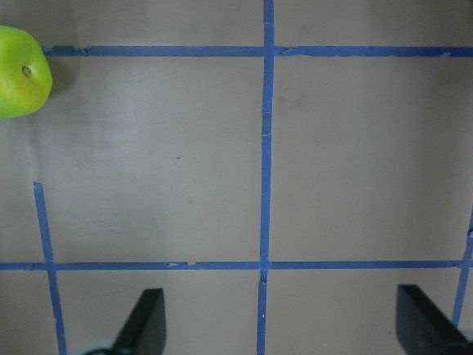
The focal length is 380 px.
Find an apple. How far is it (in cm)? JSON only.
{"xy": [17, 68], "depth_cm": 31.9}
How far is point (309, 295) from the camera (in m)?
0.46
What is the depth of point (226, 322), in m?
0.46
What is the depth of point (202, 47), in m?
0.37
